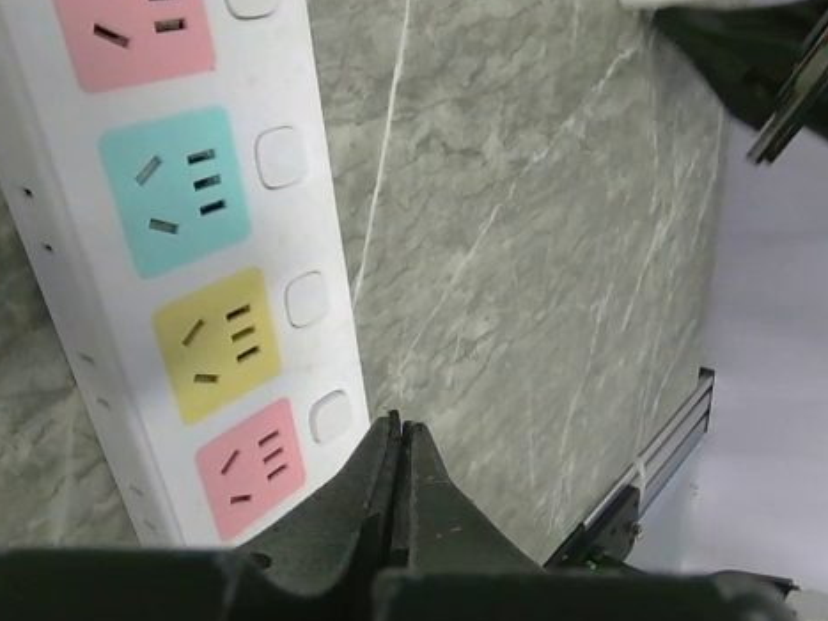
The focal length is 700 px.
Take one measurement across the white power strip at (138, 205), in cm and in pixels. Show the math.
Real size ≈ 8.0 cm
Edges: (27, 249), (323, 135)
Size in pixels = sqrt((323 - 27)^2 + (249 - 135)^2) = 317 px
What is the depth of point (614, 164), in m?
0.41
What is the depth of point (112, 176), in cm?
15.0
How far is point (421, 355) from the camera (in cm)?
30.7
